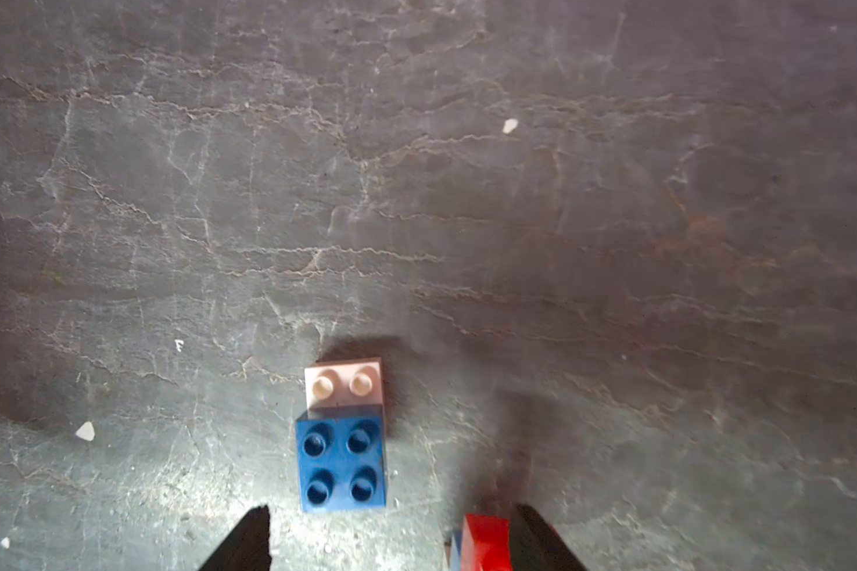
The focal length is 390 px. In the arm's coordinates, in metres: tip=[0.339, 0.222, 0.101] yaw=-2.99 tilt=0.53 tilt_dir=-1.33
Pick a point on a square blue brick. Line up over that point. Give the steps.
Square blue brick: at (339, 435)
Where the gripper would land: (396, 440)
Error right in the image ≈ -0.021 m
Error up in the image ≈ 0.011 m
Image right, in the arm's axes = (cos(yaw), sin(yaw)) = (cos(-2.99), sin(-2.99)) = (-0.989, -0.151)
Image up, in the arm's axes = (-sin(yaw), cos(yaw)) = (0.151, -0.989)
Move = error right × image right + error up × image up = -0.021 × (-0.989, -0.151) + 0.011 × (0.151, -0.989) = (0.022, -0.008) m
Target = tip + move = (0.339, 0.222) + (0.022, -0.008) = (0.361, 0.214) m
Length of the move = √(0.022² + (-0.008)²) = 0.023 m
Lined up to begin with (within 0.02 m)? 0.023 ≥ 0.02, so no
